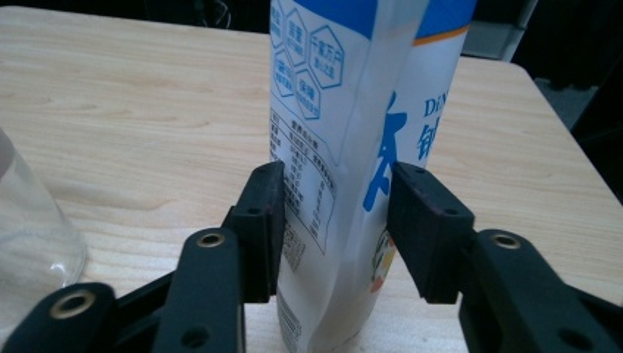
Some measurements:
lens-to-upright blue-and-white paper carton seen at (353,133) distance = 7.7cm
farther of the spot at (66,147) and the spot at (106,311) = the spot at (66,147)
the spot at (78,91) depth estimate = 33.0cm
